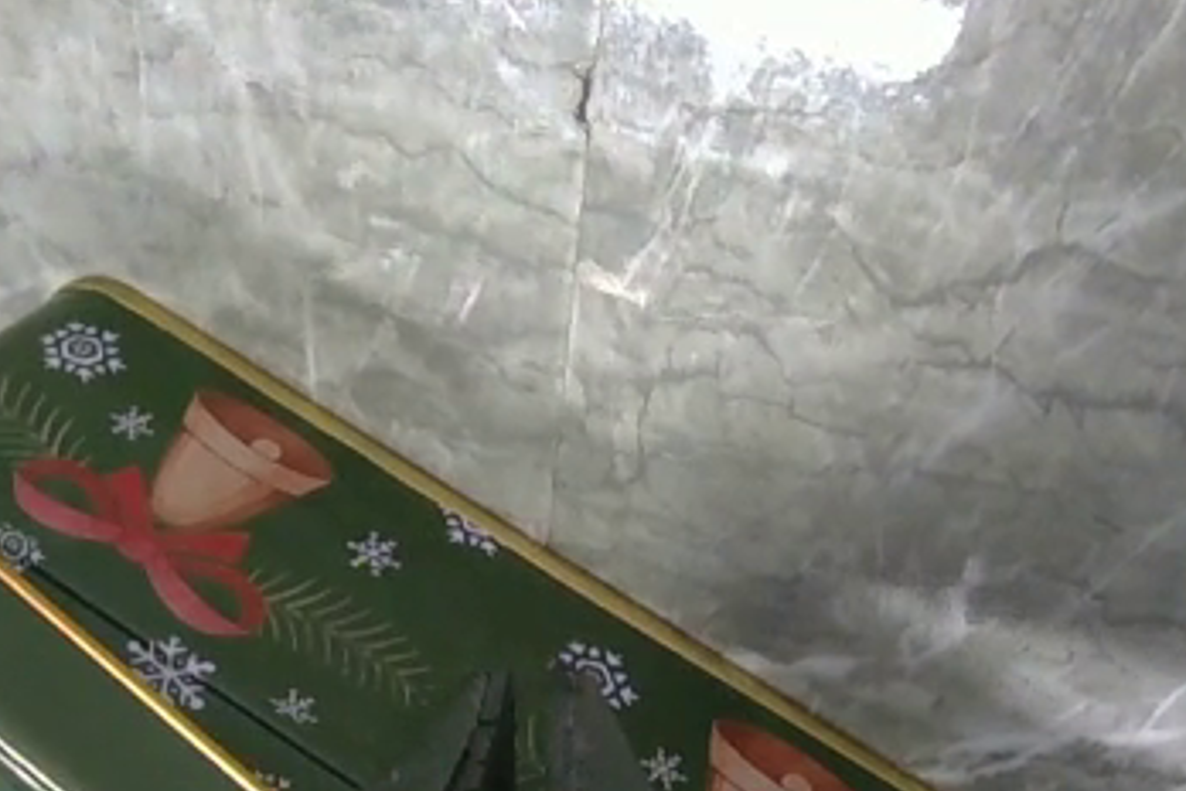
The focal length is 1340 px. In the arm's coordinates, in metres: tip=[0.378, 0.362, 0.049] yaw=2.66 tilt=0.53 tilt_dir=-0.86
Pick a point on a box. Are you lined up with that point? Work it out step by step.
Box: at (83, 618)
Going straight down, the gripper lands at: (651, 548)
Offset right in the picture ≈ -0.049 m
Offset up in the picture ≈ 0.004 m
Picture right, in the arm's axes = (cos(yaw), sin(yaw)) = (cos(2.66), sin(2.66)) = (-0.886, 0.463)
Picture up, in the arm's axes = (-sin(yaw), cos(yaw)) = (-0.463, -0.886)
Move = offset right × picture right + offset up × picture up = -0.049 × (-0.886, 0.463) + 0.004 × (-0.463, -0.886) = (0.042, -0.026) m
New position = tip + move = (0.378, 0.362) + (0.042, -0.026) = (0.420, 0.336) m
Length of the move = √(0.042² + (-0.026)²) = 0.049 m
Lined up (within 0.02 m)? 0.049 ≥ 0.02, so no
